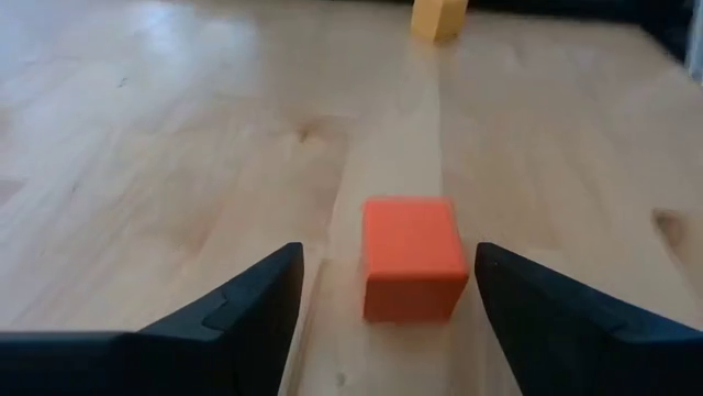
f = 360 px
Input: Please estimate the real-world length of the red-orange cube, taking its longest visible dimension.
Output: Approximately 41 millimetres
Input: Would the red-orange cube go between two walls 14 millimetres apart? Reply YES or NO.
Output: NO
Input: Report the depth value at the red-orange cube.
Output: Approximately 95 millimetres
